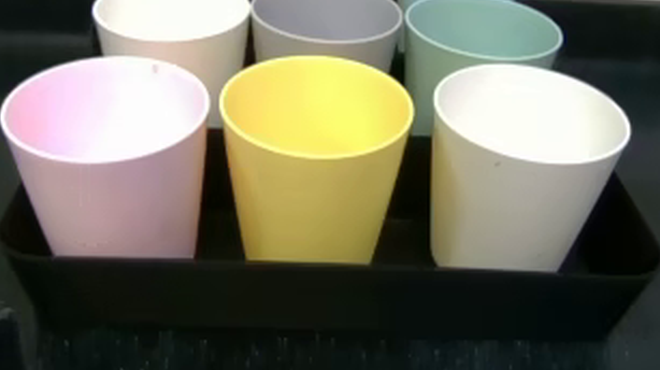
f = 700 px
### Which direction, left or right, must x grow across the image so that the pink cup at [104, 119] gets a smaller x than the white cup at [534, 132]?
right

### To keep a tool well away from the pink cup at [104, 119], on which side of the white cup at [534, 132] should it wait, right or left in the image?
right

